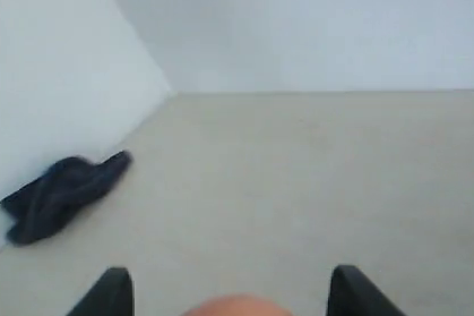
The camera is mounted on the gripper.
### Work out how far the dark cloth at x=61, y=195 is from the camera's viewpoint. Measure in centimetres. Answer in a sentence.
Relative to the camera, the dark cloth at x=61, y=195 sits at a depth of 76.7 centimetres.

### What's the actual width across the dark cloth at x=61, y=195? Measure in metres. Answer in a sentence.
Measured across, the dark cloth at x=61, y=195 comes to 0.080 metres.

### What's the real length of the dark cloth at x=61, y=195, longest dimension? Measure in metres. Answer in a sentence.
The length of the dark cloth at x=61, y=195 is about 0.202 metres.

